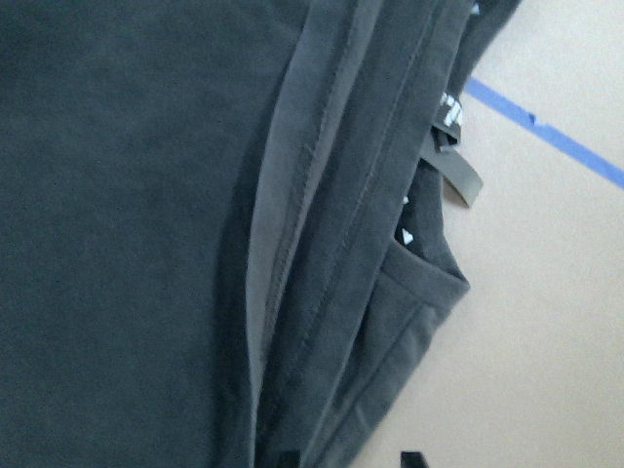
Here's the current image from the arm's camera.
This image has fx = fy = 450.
(1) How far does the camera sit from the spot at pixel <69, 370>?
A. 5.2 cm
B. 2.9 cm
C. 9.4 cm
D. 17.0 cm
Solution: D. 17.0 cm
(2) How far is the spot at pixel <69, 370> from the spot at pixel <327, 43>?
A. 9.8 cm
B. 17.8 cm
C. 32.6 cm
D. 5.3 cm
Solution: B. 17.8 cm
(3) The spot at pixel <65, 103> and the spot at pixel <414, 212>: distance?
A. 16.2 cm
B. 8.7 cm
Solution: A. 16.2 cm
(4) The spot at pixel <65, 103> is how far from the camera?
A. 70.3 cm
B. 29.1 cm
C. 18.7 cm
D. 45.2 cm
Solution: C. 18.7 cm
